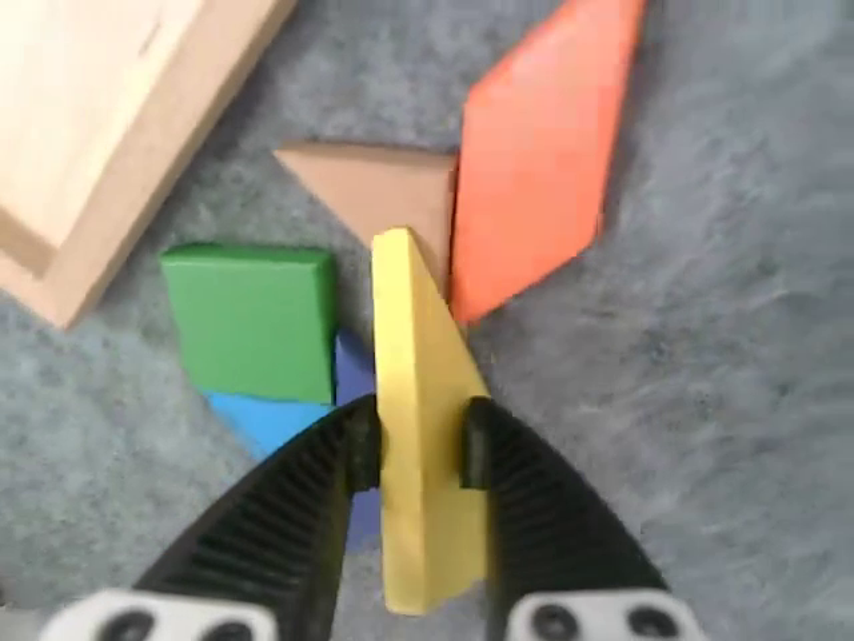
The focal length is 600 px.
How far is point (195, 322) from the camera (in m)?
0.144
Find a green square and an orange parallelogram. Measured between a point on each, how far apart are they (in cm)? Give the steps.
Green square: pixel (255, 322), depth ~ 14.0 cm
Orange parallelogram: pixel (541, 148), depth ~ 11.3 cm
Gap across the image ~ 6.9 cm
Depth gap = 14.0 - 11.3 = 2.7 cm
Straight-line distance = sqrt(gap across the image**2 + depth gap**2) = sqrt(6.9**2 + 2.7**2) = 7.4 cm
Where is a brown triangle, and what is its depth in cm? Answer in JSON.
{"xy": [388, 187], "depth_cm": 12.1}
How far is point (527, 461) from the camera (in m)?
0.108
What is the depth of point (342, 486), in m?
0.108
